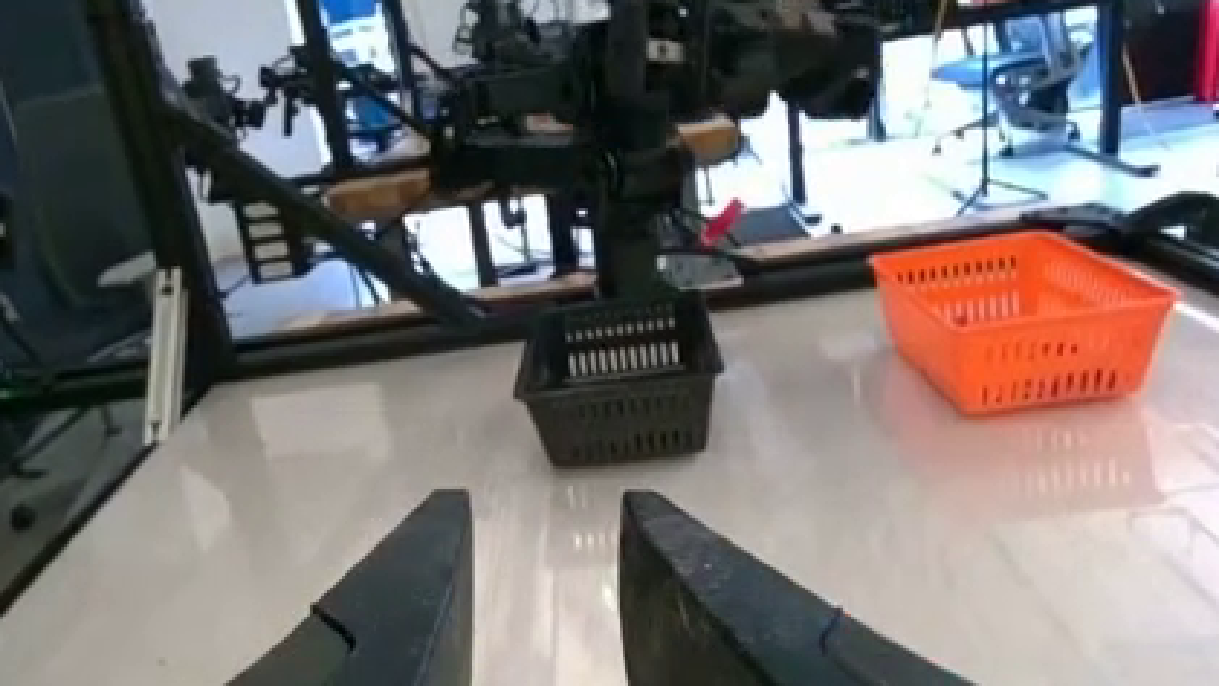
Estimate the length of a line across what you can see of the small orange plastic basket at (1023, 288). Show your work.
True span ≈ 15.9 cm
Edges: (894, 337), (1173, 301)
Apparent span = √((1173 - 894)² + (337 - 301)²) = 281 px
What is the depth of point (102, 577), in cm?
58.3
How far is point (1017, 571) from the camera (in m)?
0.41
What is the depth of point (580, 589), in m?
0.47
